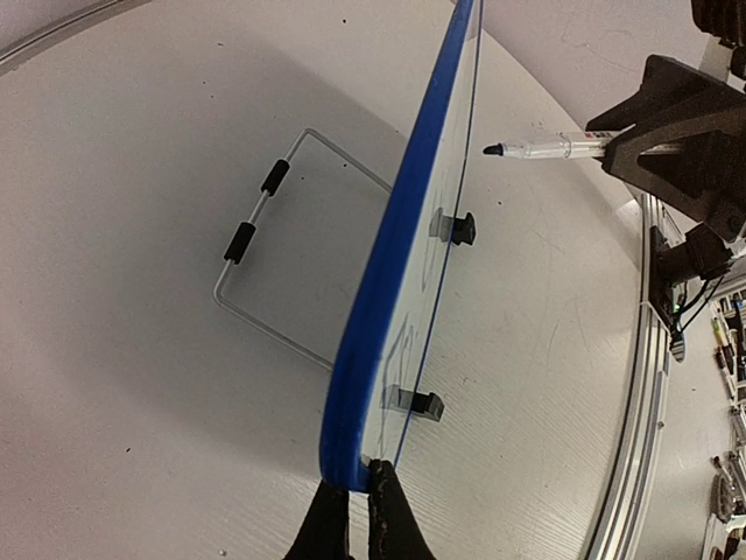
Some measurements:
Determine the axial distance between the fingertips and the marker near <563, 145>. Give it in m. about 0.079 meters
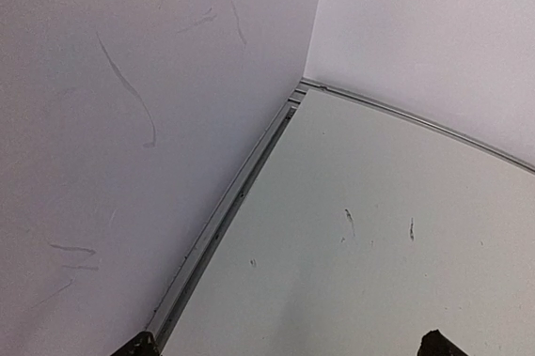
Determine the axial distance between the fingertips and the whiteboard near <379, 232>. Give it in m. about 0.174 meters
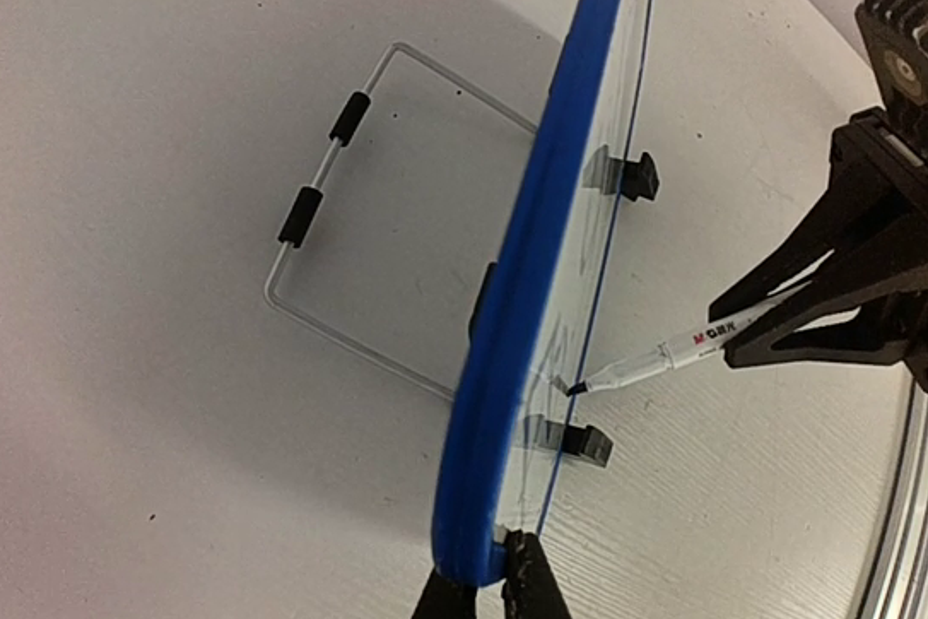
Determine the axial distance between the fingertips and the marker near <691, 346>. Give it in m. about 0.091 meters
